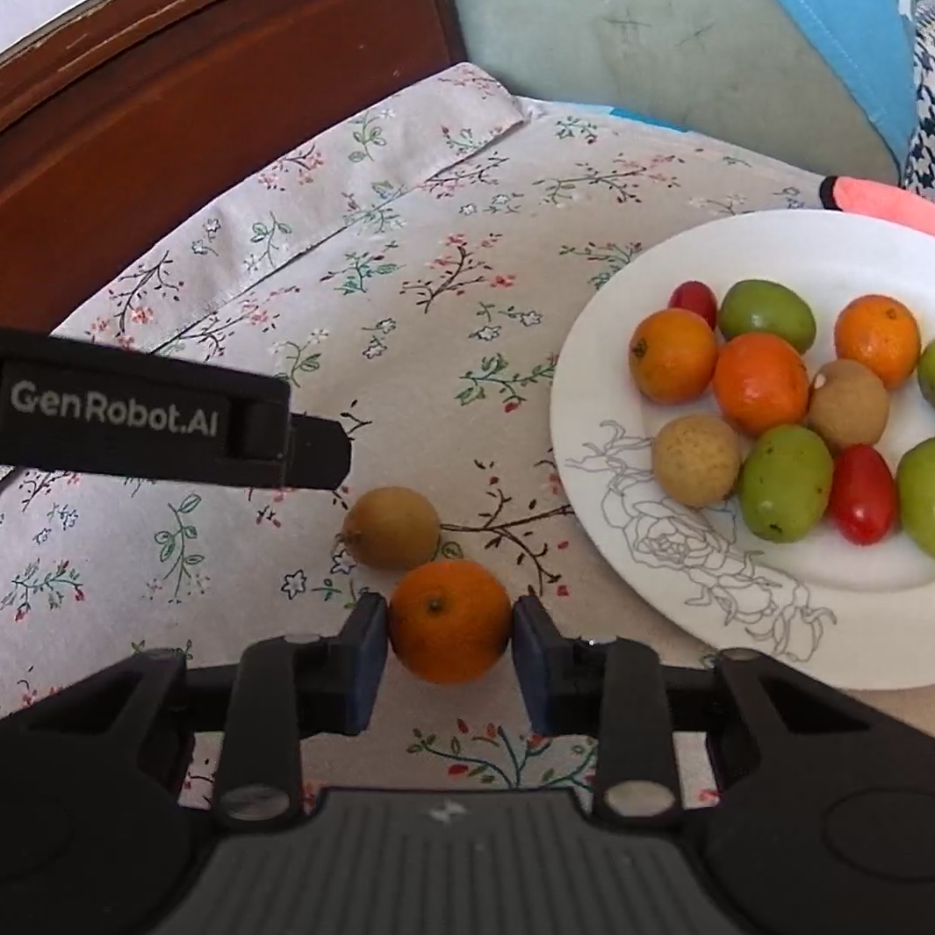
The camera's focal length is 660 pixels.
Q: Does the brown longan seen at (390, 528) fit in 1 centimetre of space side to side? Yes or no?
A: No
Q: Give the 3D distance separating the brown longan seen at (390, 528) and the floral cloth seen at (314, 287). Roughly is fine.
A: 18 centimetres
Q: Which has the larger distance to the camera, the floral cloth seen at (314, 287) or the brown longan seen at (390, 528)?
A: The floral cloth
